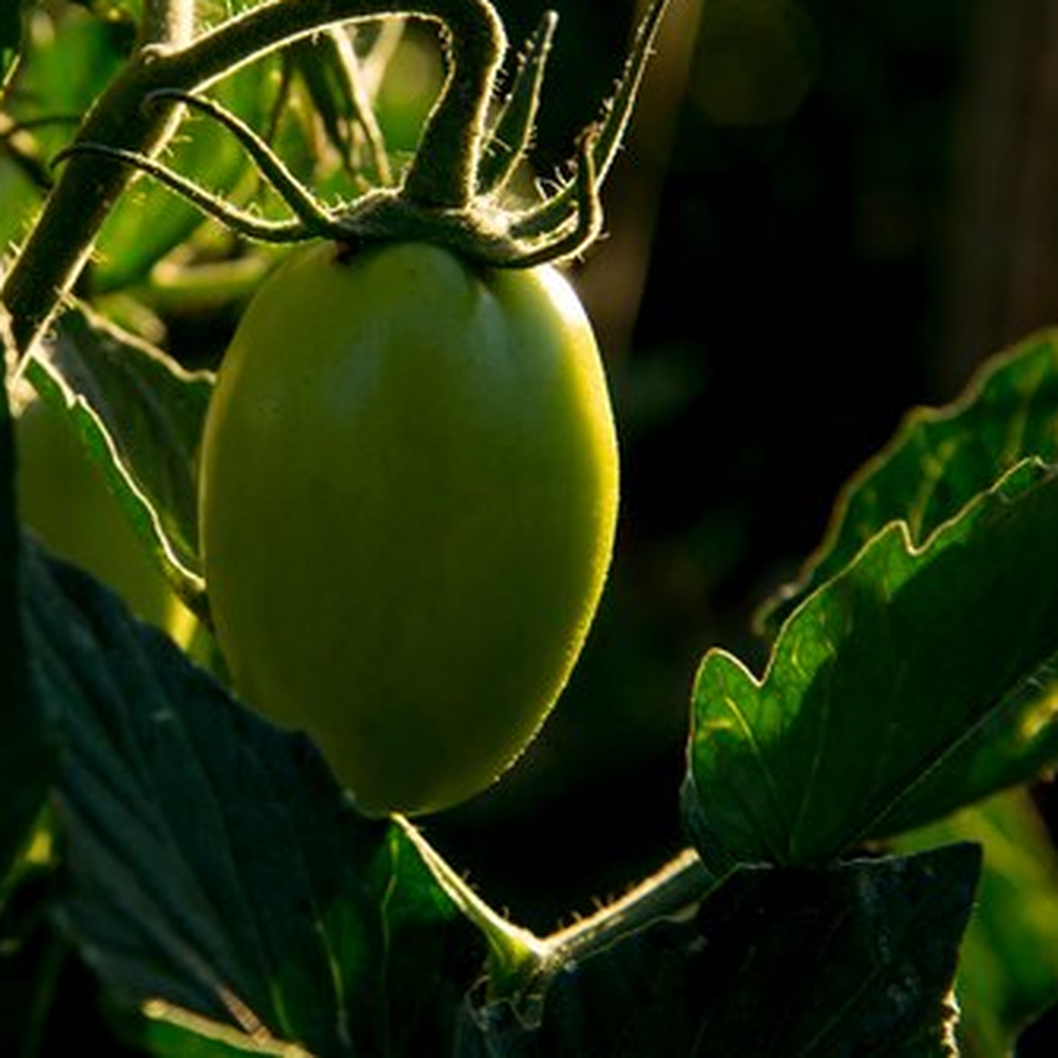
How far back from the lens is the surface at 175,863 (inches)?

19.0 in

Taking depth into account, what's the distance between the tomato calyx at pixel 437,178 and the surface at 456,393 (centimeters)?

3.4 cm

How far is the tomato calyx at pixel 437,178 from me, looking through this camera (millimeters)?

542 mm

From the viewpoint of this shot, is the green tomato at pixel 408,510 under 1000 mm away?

Yes

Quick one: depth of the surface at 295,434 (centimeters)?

52.2 cm

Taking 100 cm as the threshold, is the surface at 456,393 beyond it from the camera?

No

